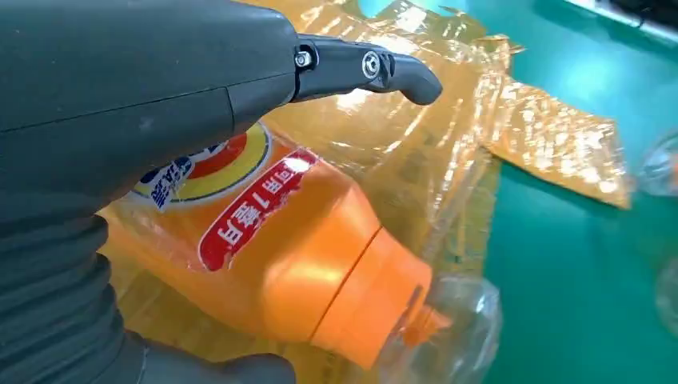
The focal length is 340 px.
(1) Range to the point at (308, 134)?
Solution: Around 8.7 inches
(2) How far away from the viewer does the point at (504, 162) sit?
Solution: Around 9.7 inches
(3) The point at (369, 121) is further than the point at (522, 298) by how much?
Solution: Around 1.7 inches
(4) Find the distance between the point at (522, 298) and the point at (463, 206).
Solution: Around 2.5 inches
